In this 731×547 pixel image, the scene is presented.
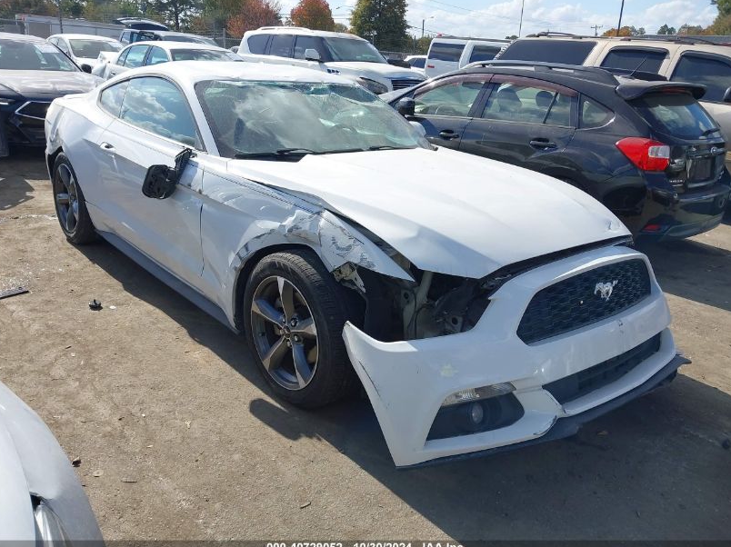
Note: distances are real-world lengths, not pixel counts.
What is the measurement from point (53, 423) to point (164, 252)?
4.18ft

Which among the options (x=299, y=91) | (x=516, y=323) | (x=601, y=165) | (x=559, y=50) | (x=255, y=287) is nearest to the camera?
(x=516, y=323)

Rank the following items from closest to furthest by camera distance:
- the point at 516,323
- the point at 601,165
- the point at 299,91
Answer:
the point at 516,323
the point at 299,91
the point at 601,165

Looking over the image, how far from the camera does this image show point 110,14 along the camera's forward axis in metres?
64.2

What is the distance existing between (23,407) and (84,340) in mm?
2067

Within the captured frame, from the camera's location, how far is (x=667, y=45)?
7.90m

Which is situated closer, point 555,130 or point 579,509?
point 579,509

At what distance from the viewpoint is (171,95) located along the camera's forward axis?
4009mm

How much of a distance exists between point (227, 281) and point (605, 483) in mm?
2143

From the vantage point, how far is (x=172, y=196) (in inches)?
146

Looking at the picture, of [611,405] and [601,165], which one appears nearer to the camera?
[611,405]

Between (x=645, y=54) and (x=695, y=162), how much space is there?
3.32 meters

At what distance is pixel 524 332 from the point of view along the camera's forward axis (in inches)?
100

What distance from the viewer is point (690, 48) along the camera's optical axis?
25.1 feet

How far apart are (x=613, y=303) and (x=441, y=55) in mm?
17120

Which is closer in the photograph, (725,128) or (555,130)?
(555,130)

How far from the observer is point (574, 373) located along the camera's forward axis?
2.61 m

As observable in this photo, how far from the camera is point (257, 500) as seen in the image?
8.50ft

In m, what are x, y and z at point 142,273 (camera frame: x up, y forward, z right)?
(0.00, 4.92, -1.79)

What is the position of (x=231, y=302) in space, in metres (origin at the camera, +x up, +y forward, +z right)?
(-0.16, 3.38, -0.74)

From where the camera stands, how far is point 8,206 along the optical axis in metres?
6.49

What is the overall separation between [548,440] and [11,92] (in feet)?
27.5

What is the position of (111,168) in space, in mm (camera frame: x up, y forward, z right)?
(746, 4341, -1805)
